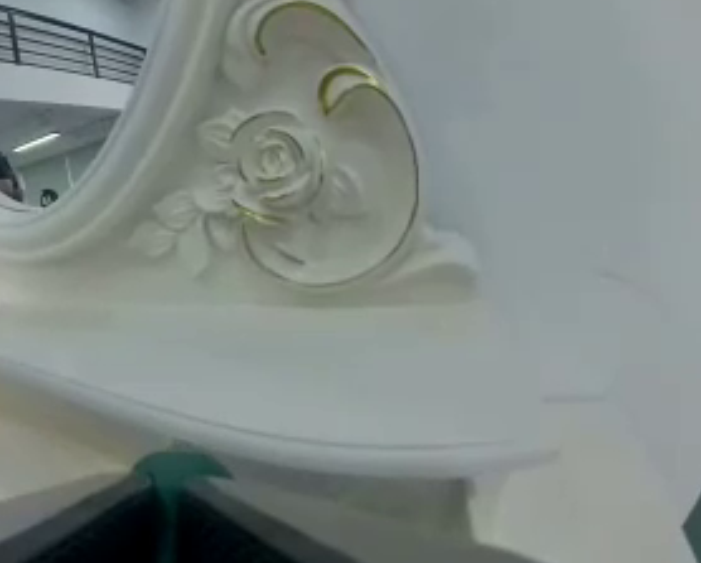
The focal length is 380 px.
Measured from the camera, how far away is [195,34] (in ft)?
0.632

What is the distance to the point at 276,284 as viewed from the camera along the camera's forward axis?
0.801ft

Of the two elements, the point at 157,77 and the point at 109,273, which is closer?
the point at 157,77

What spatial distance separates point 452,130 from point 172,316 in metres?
0.214

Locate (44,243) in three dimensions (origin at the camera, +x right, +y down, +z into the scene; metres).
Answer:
(-0.245, -0.033, 0.241)

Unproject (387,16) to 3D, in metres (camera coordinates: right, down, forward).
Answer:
(0.032, -0.151, 0.209)

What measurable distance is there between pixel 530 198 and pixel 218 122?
0.628 feet

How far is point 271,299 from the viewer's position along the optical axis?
248 mm

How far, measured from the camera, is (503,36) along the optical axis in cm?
20.9

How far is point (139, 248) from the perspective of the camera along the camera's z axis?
24.9 cm

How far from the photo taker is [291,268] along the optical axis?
23.7cm

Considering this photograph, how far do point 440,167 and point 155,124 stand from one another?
17.7cm

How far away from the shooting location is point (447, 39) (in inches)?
8.32

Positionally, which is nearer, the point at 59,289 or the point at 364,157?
the point at 364,157

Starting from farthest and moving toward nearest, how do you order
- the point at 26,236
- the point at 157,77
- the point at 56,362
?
the point at 26,236 → the point at 157,77 → the point at 56,362

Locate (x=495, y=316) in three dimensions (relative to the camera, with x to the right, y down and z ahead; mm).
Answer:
(89, 21, 248)

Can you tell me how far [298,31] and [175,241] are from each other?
0.157 m

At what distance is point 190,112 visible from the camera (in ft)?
0.696

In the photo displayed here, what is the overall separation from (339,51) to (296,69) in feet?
0.085

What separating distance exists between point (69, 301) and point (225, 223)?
17.2 centimetres

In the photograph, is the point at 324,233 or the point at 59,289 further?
the point at 59,289

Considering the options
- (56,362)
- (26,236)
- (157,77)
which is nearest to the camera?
(56,362)

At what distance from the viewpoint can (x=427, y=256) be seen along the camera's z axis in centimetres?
23.0
